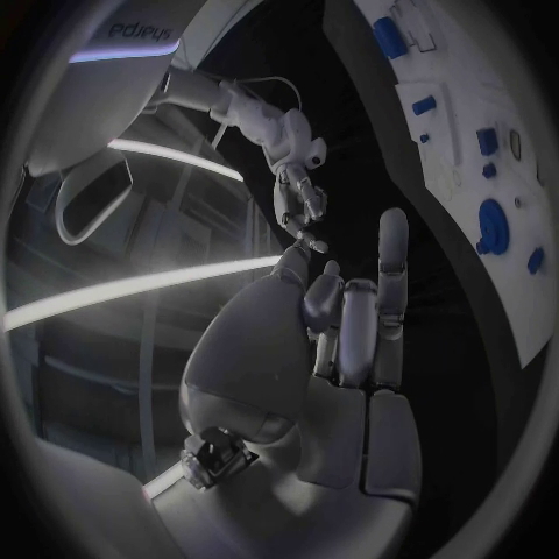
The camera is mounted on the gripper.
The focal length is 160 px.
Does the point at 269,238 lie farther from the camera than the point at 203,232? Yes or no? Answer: yes
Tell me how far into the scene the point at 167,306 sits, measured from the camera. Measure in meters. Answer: ~1.73m
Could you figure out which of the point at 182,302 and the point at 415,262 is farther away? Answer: the point at 182,302
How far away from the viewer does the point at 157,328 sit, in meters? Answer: ~1.56m
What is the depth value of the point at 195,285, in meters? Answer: ~2.06m
